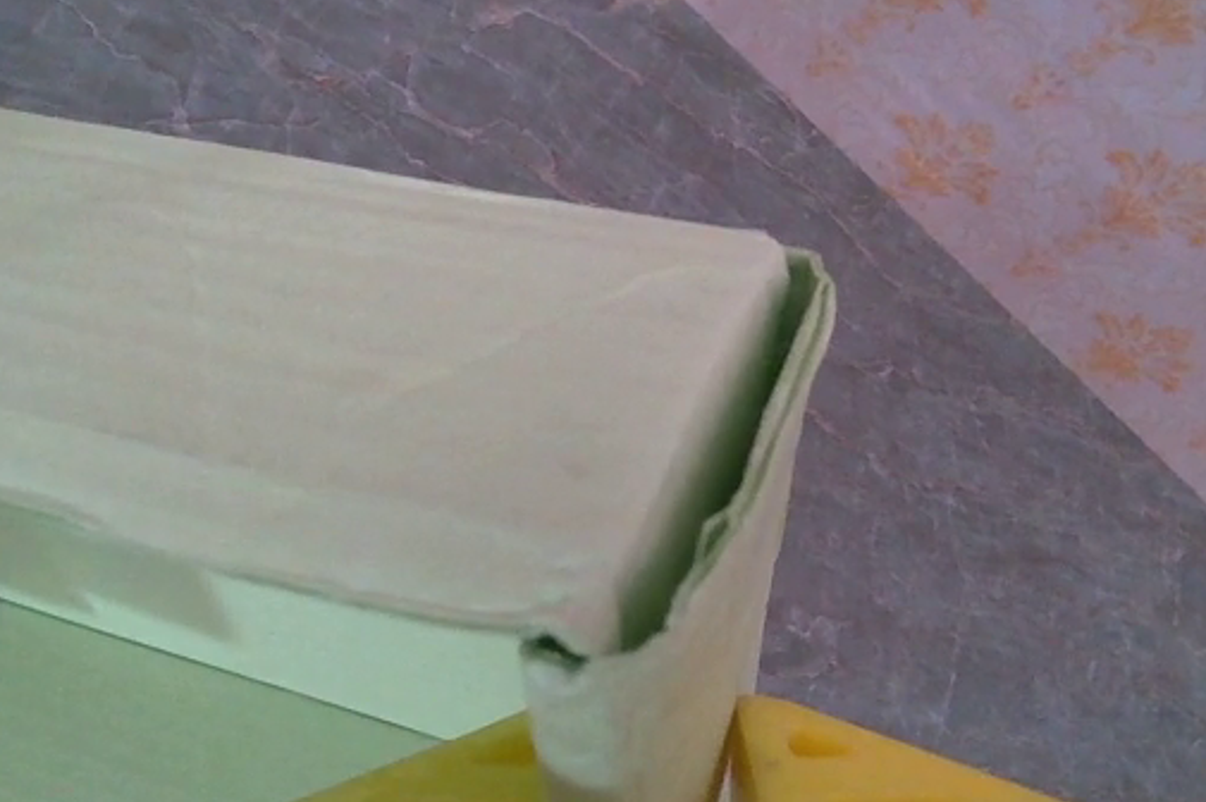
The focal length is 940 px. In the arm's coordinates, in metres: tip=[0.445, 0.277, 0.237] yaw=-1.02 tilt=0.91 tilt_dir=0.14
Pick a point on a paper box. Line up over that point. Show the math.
Paper box: pixel (314, 397)
Going straight down, the gripper lands at: (315, 735)
Error right in the image ≈ -0.040 m
Error up in the image ≈ 0.023 m
Image right, in the arm's axes = (cos(yaw), sin(yaw)) = (cos(-1.02), sin(-1.02)) = (0.523, -0.852)
Image up, in the arm's axes = (-sin(yaw), cos(yaw)) = (0.852, 0.523)
Move = error right × image right + error up × image up = -0.040 × (0.523, -0.852) + 0.023 × (0.852, 0.523) = (-0.001, 0.046) m
Target = tip + move = (0.445, 0.277) + (-0.001, 0.046) = (0.444, 0.323) m
Length of the move = √((-0.001)² + 0.046²) = 0.046 m
Lined up already (within 0.02 m)? 0.046 ≥ 0.02, so no
